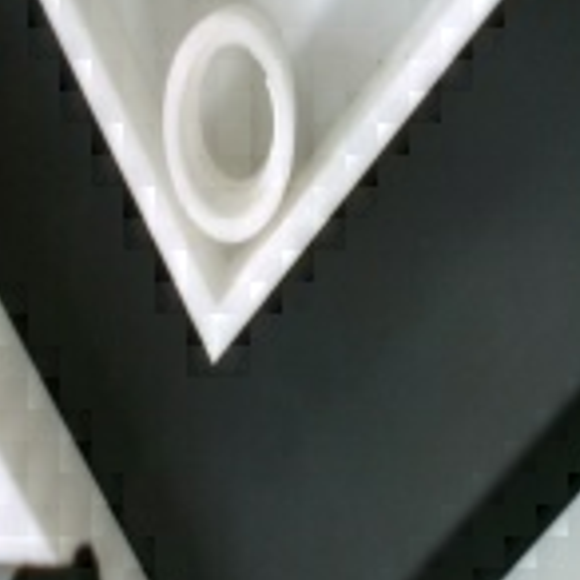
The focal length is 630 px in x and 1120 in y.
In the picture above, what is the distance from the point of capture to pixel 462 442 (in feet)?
0.663

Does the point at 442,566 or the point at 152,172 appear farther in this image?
the point at 442,566

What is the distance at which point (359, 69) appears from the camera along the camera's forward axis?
0.182m

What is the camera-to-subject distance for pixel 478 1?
159mm

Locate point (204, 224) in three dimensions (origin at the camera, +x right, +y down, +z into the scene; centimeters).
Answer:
(-2.5, -1.1, 18.3)

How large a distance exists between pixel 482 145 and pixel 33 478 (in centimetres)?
13.9

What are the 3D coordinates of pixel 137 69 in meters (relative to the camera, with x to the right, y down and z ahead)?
(-0.043, -0.035, 0.180)

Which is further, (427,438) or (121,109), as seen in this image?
(427,438)

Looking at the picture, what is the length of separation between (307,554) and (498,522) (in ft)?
0.209

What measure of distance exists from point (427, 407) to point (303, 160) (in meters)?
0.060

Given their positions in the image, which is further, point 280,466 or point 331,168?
point 280,466

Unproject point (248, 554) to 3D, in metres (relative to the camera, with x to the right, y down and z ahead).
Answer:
(-0.014, 0.049, 0.209)

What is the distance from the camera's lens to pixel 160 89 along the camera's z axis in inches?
7.21

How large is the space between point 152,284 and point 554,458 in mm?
133

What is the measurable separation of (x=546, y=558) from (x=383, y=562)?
52 mm

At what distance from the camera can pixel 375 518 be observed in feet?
0.679

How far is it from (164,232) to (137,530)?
63 mm

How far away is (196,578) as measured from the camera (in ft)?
0.692

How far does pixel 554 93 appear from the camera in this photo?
183mm

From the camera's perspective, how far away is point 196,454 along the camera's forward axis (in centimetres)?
20.4

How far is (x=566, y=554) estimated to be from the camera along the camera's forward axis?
19.7 cm
